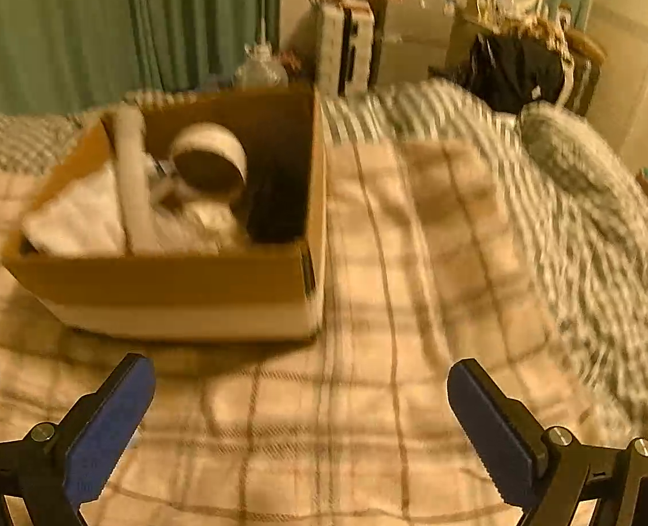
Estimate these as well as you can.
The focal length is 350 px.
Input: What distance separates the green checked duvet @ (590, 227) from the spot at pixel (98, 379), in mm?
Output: Just about 534 mm.
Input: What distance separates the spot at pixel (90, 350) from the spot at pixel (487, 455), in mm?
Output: Just about 277 mm.
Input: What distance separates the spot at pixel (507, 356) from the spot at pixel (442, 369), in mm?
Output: Just about 49 mm.
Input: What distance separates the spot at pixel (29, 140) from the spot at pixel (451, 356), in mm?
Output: Just about 611 mm.
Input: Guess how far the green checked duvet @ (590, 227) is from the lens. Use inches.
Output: Its depth is about 13.6 in.
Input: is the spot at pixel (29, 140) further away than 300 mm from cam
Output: yes
